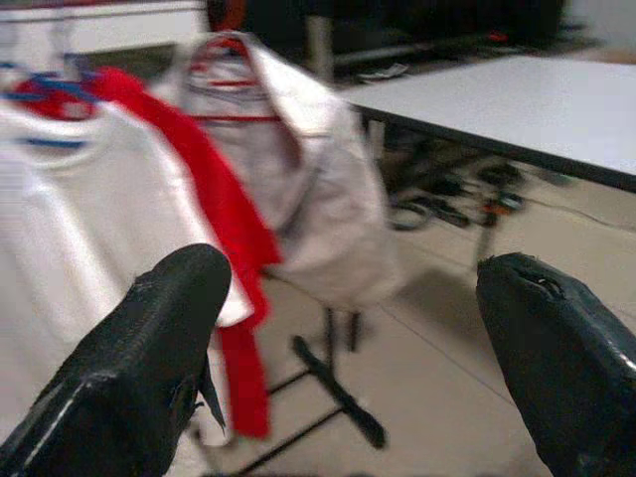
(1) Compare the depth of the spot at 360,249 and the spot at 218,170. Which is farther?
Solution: That would be the spot at 360,249.
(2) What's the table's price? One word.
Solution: Unknown
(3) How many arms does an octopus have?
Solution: Eight arms
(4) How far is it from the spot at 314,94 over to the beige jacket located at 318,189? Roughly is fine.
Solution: I'd say 14 centimeters.
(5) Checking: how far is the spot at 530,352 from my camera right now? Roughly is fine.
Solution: I'd estimate 8 centimeters.
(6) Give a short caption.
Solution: Clothes hanging on a rack
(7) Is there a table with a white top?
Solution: Yes, a white-topped table is at the upper right.
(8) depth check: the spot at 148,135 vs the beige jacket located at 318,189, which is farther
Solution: The beige jacket located at 318,189.
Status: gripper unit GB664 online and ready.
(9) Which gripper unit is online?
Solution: GB664
